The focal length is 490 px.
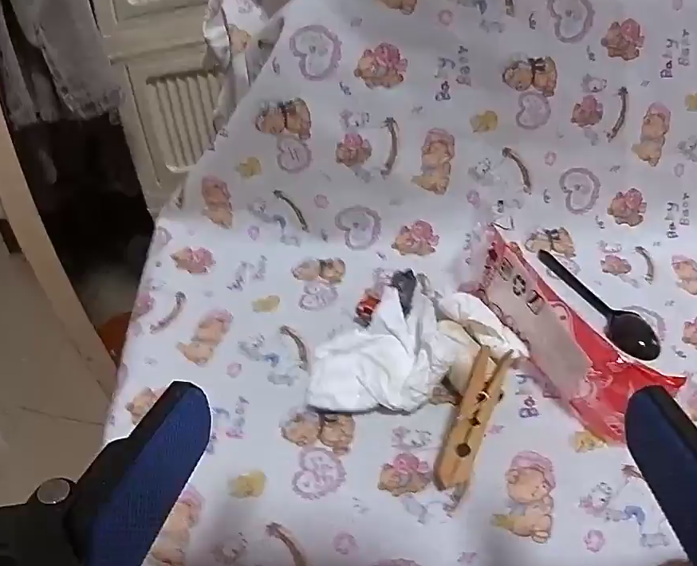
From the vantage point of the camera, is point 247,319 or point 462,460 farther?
point 247,319

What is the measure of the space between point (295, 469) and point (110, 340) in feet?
2.102

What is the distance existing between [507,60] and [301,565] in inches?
12.13

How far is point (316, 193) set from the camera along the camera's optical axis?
0.341 m

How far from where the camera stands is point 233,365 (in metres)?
0.283

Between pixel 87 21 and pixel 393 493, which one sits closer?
pixel 393 493

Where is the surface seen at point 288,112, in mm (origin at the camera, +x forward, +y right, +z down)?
(304, -41, -109)

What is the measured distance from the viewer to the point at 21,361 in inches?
36.08

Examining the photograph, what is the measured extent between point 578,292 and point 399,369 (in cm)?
13.9

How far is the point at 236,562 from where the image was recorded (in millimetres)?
192

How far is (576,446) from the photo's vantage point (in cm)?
21.2

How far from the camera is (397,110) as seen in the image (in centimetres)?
31.0

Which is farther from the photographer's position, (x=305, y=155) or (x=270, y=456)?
(x=305, y=155)

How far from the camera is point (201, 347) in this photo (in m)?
0.296

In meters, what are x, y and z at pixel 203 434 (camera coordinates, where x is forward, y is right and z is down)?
(0.110, -0.035, 0.036)

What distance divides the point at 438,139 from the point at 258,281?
0.523 feet

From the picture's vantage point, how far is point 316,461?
0.750ft

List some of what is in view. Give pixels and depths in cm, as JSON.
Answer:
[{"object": "wooden clothespin", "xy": [471, 418], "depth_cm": 21.2}, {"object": "black spoon", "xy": [616, 320], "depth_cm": 26.4}, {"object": "red wrapper", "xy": [565, 343], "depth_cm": 21.7}, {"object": "crumpled tissue", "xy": [382, 363], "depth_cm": 24.3}, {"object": "cloth-covered counter", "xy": [498, 127], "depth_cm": 31.2}]
